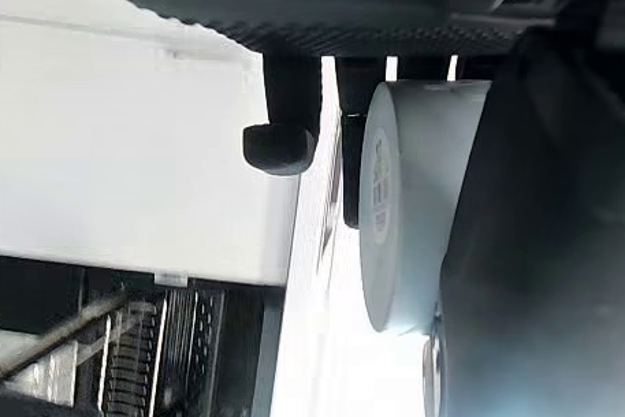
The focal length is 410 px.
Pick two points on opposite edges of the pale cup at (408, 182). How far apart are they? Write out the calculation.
Real size ≈ 6.1 cm
Endpoints: (373, 327), (433, 81)
Size in the image = √((433 − 373)² + (327 − 81)²) = 253 px
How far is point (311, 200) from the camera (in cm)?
69.9
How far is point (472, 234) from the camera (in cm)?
6.3
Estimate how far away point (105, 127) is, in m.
0.694
